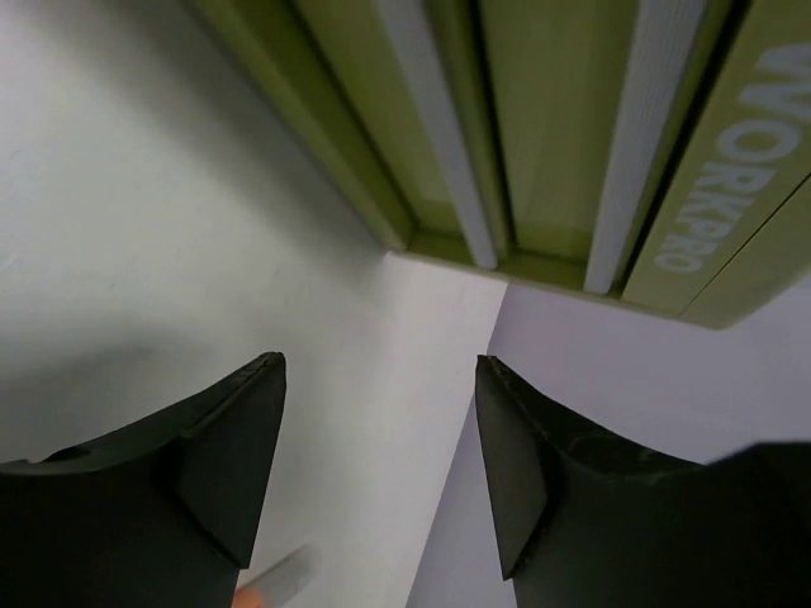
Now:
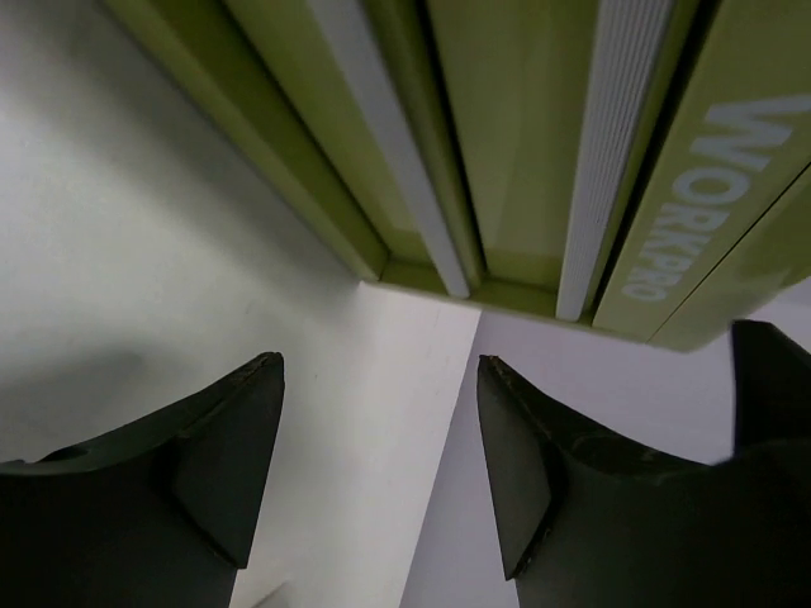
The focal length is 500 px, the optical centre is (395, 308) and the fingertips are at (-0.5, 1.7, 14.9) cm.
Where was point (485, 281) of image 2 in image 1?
[514, 253]
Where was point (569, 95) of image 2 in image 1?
[611, 49]
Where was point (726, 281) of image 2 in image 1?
[767, 249]
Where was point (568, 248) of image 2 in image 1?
[600, 218]
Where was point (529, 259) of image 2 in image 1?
[558, 229]
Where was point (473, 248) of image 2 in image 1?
[503, 219]
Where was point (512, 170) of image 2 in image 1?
[547, 134]
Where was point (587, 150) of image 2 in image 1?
[627, 105]
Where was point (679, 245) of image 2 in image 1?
[719, 208]
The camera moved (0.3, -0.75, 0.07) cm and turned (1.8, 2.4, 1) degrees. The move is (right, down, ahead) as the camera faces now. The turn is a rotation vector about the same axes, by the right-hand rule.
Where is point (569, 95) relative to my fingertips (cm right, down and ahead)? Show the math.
Match in image 1: (611, 49)
Lens distortion: small
Without the rotation = (611, 49) rotated by (-1.8, -2.4, -1) degrees = (579, 69)
Shift in y = 69 − 95 = -26 px
Pixels from centre = 69 − 308 = -239 px
Depth = (focal length × move down − pixels from centre × move ahead) ÷ shift = (500 × (-0.75) − (-239) × 0.07) ÷ (-26) = (-375 − (-16.73)) ÷ (-26) = -358.27 ÷ (-26) = 13.8 cm
Right of the camera ≈ 4.9 cm
Down from the camera ≈ -6.0 cm
From the fingertips = (right, down, depth) − fingertips = (4.9, -6.0, 13.8) − (-0.5, 1.7, 14.9) = (5.4, -7.7, -1.1) cm
Would closing now pinch that exact spot? no
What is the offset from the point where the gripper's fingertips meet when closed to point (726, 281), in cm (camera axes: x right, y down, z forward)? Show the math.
Match in image 1: (767, 249)
Lens distortion: small
Without the rotation = (767, 249) rotated by (-1.8, -2.4, -1) degrees = (733, 260)
Shift in y = 260 − 281 = -21 px
Pixels from centre = 260 − 308 = -48 px
Depth = (focal length × move down − pixels from centre × move ahead) ÷ shift = (500 × (-0.75) − (-48) × 0.07) ÷ (-21) = (-375 − (-3.36)) ÷ (-21) = -371.64 ÷ (-21) = 17.7 cm
Right of the camera ≈ 11.9 cm
Down from the camera ≈ -1.0 cm
From the fingertips = (right, down, depth) − fingertips = (11.9, -1.0, 17.7) − (-0.5, 1.7, 14.9) = (12.4, -2.7, 2.8) cm
Would closing now pinch that exact spot? no
